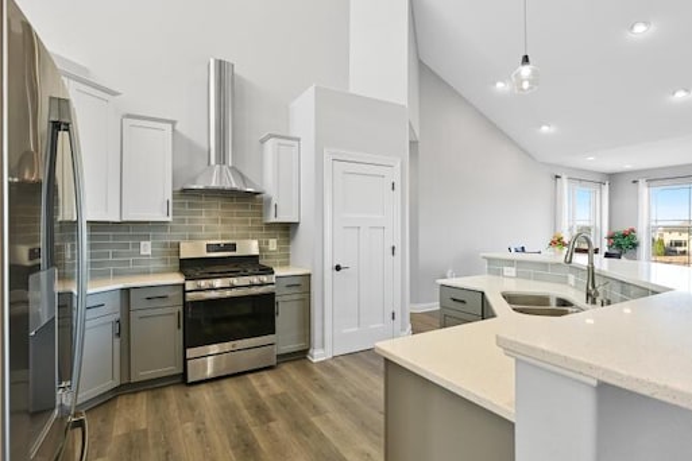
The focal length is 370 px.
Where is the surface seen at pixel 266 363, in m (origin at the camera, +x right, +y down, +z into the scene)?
(-0.70, 1.20, 3.45)

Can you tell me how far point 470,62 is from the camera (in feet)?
17.5

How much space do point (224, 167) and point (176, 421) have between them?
2.21m

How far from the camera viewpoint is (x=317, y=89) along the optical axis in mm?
3757

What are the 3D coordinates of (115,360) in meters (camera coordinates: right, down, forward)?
(-1.72, 0.98, 2.97)

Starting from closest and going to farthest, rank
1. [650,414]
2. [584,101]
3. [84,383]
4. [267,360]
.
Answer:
[650,414] → [84,383] → [267,360] → [584,101]

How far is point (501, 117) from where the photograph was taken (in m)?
6.41

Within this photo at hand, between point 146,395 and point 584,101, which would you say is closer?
point 146,395

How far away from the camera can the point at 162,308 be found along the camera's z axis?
3161 mm

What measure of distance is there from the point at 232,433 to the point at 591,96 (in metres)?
5.73

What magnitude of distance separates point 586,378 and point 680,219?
9.77 meters

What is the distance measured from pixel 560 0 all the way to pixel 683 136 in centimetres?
326

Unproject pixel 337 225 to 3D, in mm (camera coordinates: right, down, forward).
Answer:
(-66, -48, 3797)

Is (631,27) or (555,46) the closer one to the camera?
(631,27)

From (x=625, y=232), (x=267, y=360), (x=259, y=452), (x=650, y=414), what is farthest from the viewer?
(x=625, y=232)

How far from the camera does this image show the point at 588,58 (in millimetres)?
4298

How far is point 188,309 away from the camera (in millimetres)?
3183

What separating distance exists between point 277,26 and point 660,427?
480cm

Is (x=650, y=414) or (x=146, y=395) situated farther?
(x=146, y=395)

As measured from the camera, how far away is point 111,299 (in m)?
2.95

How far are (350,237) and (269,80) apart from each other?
2044 millimetres

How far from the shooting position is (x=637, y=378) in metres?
0.51

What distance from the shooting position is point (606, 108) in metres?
5.04
